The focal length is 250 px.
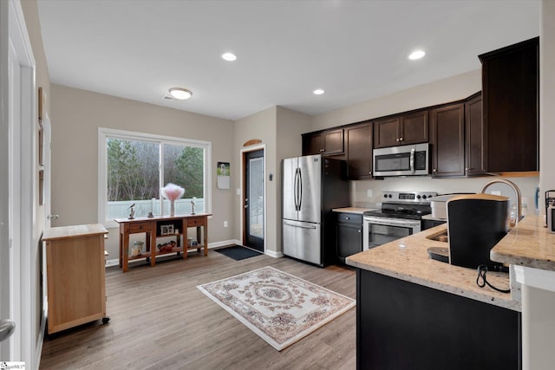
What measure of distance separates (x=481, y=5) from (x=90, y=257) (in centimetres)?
386

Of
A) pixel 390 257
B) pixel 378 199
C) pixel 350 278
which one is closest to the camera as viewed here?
pixel 390 257

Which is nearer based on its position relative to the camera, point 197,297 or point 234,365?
point 234,365

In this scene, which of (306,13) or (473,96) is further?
(473,96)

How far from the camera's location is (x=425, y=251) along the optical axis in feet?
4.73

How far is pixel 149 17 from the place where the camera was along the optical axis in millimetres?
2119

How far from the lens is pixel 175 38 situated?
7.91 feet

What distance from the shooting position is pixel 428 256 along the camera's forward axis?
1.34 meters

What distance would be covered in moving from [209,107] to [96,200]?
2.34 m

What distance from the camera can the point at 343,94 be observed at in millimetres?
3920

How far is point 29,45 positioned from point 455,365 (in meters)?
2.73

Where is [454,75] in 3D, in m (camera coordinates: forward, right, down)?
(3.25, 2.30, -1.42)

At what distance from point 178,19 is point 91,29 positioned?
841 mm

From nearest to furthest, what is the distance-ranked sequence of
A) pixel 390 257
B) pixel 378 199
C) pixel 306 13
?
pixel 390 257 → pixel 306 13 → pixel 378 199

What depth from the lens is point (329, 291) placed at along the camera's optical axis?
115 inches

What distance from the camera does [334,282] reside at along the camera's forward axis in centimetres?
321

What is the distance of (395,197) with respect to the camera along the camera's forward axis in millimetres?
3803

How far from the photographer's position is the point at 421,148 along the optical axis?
3.34 m

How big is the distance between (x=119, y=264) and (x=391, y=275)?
4121 mm

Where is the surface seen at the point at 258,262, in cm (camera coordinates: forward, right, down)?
(408, -30, 126)

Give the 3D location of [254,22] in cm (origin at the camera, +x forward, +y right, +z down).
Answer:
(219, -20, -142)

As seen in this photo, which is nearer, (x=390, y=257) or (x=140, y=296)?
(x=390, y=257)

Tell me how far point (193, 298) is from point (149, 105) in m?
3.30
